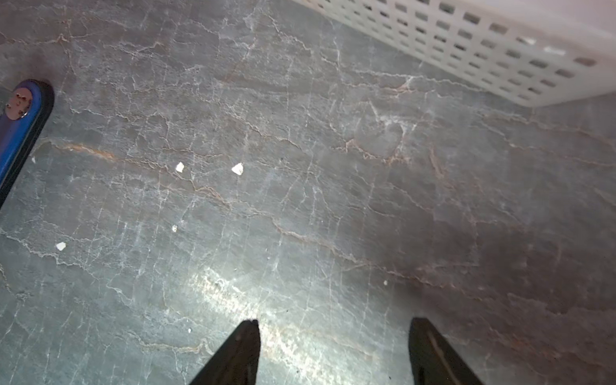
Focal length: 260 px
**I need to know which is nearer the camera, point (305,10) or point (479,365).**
Point (479,365)

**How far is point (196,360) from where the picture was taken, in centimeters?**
Approximately 19.0 centimetres

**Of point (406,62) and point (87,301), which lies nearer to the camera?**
Point (406,62)

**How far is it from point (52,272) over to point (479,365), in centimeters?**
Approximately 31.3 centimetres

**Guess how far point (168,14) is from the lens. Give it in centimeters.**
Approximately 23.7 centimetres

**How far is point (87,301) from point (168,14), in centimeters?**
Approximately 22.6 centimetres

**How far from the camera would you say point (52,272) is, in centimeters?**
Approximately 23.0 centimetres

